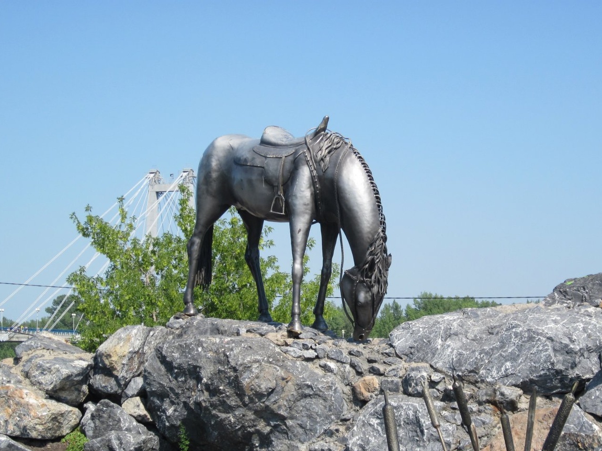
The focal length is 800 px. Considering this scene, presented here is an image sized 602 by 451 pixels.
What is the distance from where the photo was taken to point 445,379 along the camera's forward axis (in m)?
7.28

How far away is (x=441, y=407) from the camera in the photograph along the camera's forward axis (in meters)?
7.06

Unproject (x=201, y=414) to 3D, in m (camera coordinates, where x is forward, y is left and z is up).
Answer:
(8.01, 0.99, -1.89)

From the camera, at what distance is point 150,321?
16.3 metres

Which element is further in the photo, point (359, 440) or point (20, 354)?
point (20, 354)

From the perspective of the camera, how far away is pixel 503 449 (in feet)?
21.2

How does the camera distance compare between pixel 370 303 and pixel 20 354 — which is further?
pixel 20 354

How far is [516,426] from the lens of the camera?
21.4 feet

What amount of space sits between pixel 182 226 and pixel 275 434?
11.1m

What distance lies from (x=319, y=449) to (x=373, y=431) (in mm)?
572

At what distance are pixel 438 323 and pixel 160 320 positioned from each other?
30.8 ft

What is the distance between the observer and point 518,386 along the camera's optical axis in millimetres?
7064

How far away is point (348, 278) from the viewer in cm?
814

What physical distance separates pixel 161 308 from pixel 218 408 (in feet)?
29.3

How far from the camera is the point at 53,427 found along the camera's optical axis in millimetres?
8878

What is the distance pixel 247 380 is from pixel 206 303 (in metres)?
8.15

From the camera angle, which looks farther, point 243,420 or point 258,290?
point 258,290

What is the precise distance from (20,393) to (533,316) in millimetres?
5534

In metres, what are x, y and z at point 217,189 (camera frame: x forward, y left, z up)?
(9.62, 0.99, 0.43)

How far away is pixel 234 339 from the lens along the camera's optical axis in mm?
7976

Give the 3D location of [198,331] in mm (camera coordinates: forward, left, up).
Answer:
(8973, 1143, -1179)
